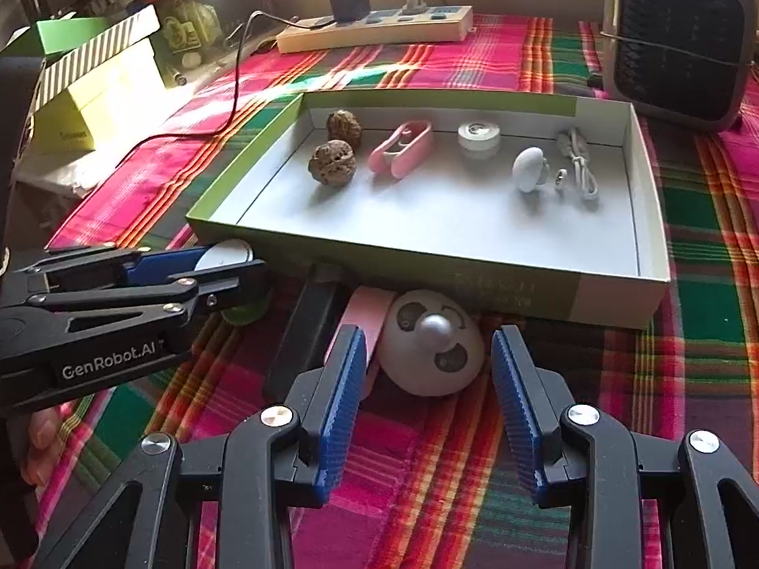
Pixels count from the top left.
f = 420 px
The box located at (452, 229) is at a depth of 9 in.
The power strip located at (441, 22) is at a depth of 17 in.
The white round toy located at (429, 347) is at a depth of 6 in.
The small heater located at (680, 16) is at a depth of 8 in.
